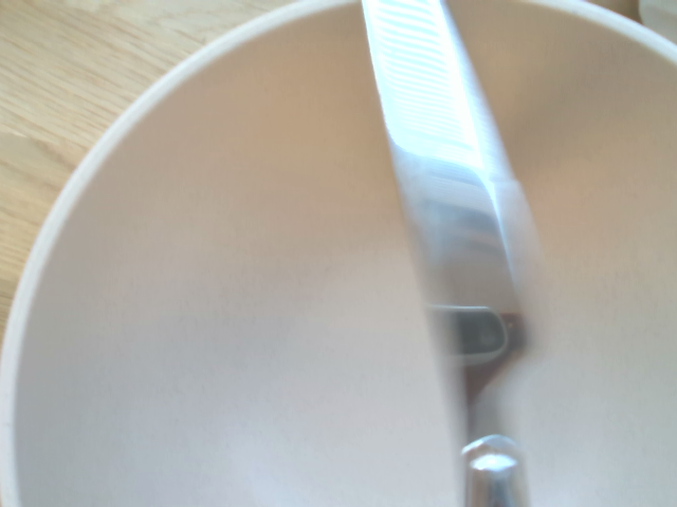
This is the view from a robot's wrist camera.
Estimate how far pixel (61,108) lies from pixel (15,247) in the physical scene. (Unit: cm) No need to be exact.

approx. 5 centimetres

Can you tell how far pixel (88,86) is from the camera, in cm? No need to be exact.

approx. 24 centimetres

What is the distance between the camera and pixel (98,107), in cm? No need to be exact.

approx. 23 centimetres

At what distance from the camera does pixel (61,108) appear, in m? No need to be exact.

approx. 0.23 metres

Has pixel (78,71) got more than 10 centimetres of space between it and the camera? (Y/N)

Y

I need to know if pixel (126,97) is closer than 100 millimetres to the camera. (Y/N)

N

